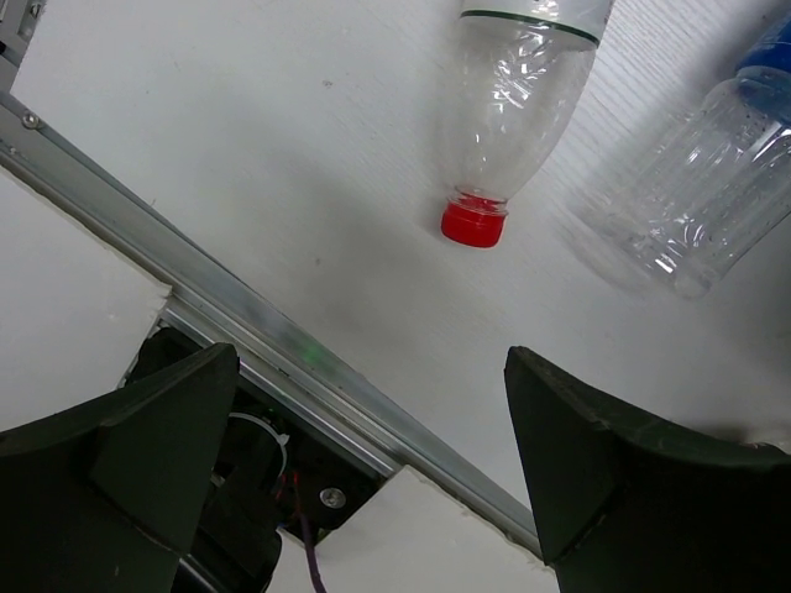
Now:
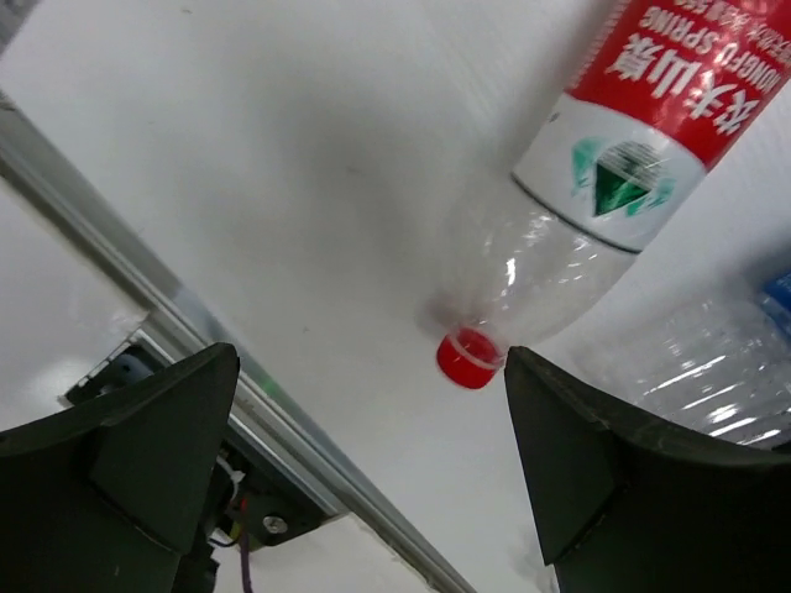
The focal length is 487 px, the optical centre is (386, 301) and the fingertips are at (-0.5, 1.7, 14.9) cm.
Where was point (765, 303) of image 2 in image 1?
[738, 76]
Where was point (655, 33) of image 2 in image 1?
out of view
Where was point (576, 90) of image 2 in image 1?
out of view
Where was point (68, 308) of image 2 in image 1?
[100, 299]
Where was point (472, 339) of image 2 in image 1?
[469, 199]
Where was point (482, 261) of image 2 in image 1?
[457, 129]
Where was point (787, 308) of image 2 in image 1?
[769, 64]
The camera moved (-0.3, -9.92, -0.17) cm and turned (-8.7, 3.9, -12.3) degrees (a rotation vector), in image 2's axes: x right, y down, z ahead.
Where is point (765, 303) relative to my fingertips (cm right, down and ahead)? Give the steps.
Same point in image 1: (738, 76)
Lens distortion: small
Corrected for the turn = (738, 76) rotated by (8.7, -3.9, 12.3) degrees = (760, 76)
Disparity in y = 76 - 303 = -227 px
Pixels from centre = 76 - 301 = -225 px
Depth = (focal length * move down - pixels from centre * move ahead) / disparity = (487 * (-9.92) - (-225) * (-0.17)) / (-227) = (-4831.04 - 38.25) / (-227) = -4869.29 / (-227) = 21.5 cm
Right of the camera ≈ 17.0 cm
Down from the camera ≈ 0.1 cm
From the fingertips = (right, down, depth) - fingertips = (17.0, 0.1, 21.5) - (-0.5, 1.7, 14.9) = (17.5, -1.6, 6.6) cm
Between the fingers? no
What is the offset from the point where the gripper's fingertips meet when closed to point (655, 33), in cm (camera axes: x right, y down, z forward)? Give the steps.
Same point in image 1: out of view, so can't triangulate
Depth ≈ 15.0 cm
Right of the camera ≈ 8.4 cm
Down from the camera ≈ -8.4 cm
From the fingertips = (right, down, depth) - fingertips = (8.4, -8.4, 15.0) - (-0.5, 1.7, 14.9) = (8.9, -10.1, 0.1) cm
Between the fingers? no
